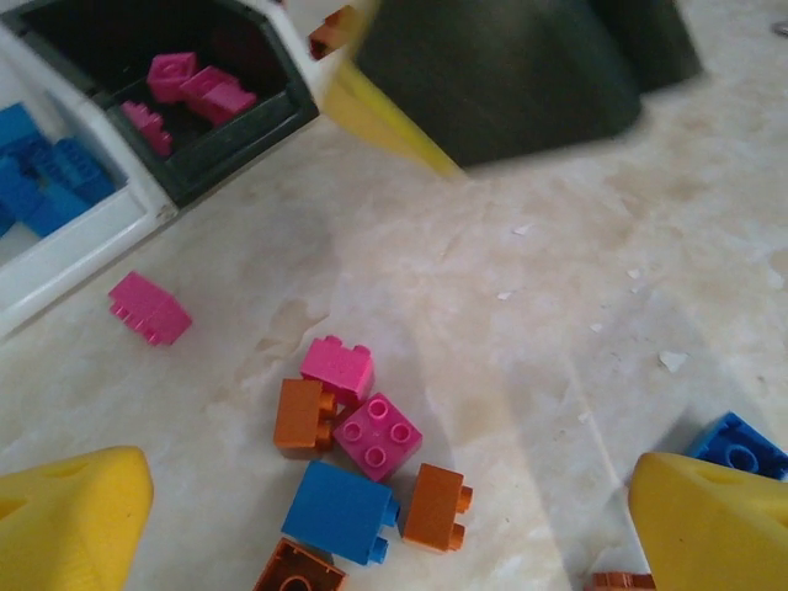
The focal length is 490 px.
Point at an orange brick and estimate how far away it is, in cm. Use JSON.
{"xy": [441, 498], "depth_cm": 20.4}
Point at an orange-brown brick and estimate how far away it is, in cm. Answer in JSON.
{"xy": [308, 409], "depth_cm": 22.6}
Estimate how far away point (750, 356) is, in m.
0.264
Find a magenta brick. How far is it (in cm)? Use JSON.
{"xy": [376, 436], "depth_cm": 23.0}
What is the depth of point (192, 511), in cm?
23.3
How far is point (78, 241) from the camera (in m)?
0.269
